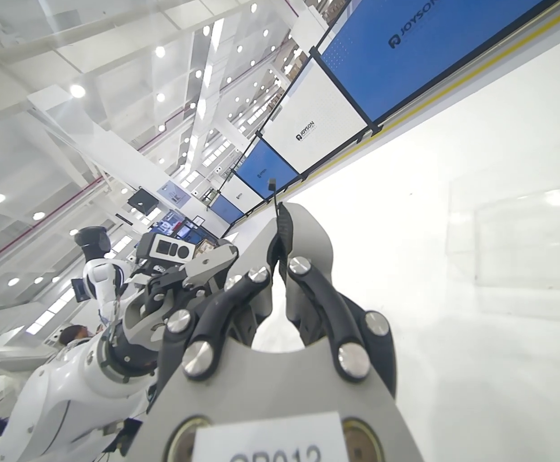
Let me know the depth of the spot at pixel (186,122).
6.23 m
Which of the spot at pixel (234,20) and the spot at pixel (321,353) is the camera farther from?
The spot at pixel (234,20)
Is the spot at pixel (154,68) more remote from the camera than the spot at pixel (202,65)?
No
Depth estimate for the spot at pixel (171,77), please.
5.17 m
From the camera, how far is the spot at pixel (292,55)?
5.77 m
